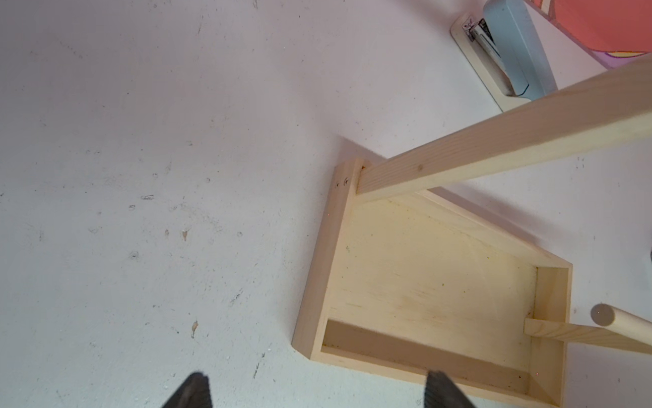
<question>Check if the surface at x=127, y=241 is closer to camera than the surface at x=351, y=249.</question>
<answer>yes</answer>
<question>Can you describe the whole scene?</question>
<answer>A camera looks down on a worn white surface where a shallow, light wooden box with wooden bars attached sits on the right. A pale blue stapler and part of a reddish-pink item are near the top right corner. Two dark, blurry tips show at the bottom edge, and the left side is mostly empty.</answer>
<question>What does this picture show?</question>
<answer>A light wooden tray-like frame with an upright post and a round rod sits on a scuffed white surface, with a stapler near the top.</answer>
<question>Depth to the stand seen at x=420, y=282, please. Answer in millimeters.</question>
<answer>338</answer>
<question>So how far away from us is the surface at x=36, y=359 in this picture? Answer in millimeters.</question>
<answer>197</answer>
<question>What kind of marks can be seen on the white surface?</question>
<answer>Small dark scuffs and chips</answer>
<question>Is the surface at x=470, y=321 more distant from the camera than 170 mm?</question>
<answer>yes</answer>
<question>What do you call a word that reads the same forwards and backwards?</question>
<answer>A palindrome</answer>
